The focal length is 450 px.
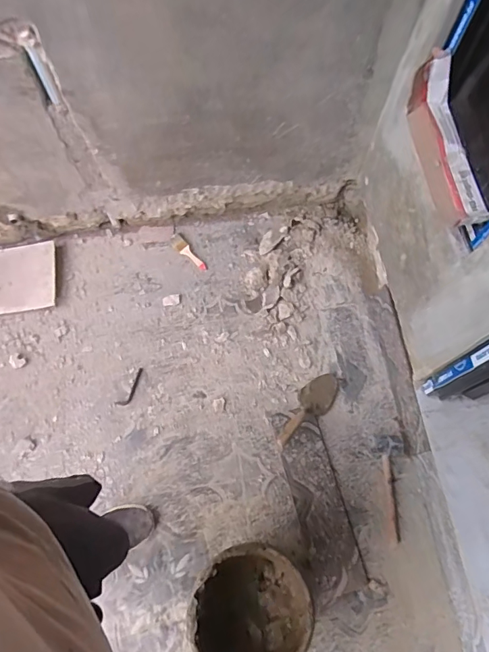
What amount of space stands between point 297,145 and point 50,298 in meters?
0.89

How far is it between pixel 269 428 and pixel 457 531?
54.4 cm

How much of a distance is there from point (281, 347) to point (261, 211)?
0.50m

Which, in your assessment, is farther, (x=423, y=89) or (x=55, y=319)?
(x=55, y=319)

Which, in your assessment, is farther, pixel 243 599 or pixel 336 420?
pixel 336 420

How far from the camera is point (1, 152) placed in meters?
1.12

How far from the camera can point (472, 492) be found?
1153 millimetres

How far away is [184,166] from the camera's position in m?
1.28

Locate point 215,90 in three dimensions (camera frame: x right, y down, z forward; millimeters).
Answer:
(-67, -549, 1053)

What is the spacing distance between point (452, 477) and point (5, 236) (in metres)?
1.52

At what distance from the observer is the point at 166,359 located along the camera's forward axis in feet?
4.59

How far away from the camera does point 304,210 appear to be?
159.7 centimetres

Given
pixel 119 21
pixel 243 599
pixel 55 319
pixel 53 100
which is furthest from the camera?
pixel 55 319

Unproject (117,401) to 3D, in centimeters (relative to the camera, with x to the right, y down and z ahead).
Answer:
(-38.1, 22.5, 135.5)

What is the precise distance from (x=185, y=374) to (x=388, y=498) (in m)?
0.68

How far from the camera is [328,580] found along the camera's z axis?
118.7 cm

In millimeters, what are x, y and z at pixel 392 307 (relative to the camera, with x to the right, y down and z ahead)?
(438, -55, 1338)

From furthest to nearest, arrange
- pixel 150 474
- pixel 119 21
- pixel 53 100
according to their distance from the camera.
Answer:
pixel 150 474 → pixel 53 100 → pixel 119 21

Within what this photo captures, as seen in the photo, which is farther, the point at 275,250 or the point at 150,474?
the point at 275,250

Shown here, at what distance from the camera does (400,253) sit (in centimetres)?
123.7

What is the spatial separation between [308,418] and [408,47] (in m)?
0.97

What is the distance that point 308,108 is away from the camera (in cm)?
114.5

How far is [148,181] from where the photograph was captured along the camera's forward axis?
130.4cm
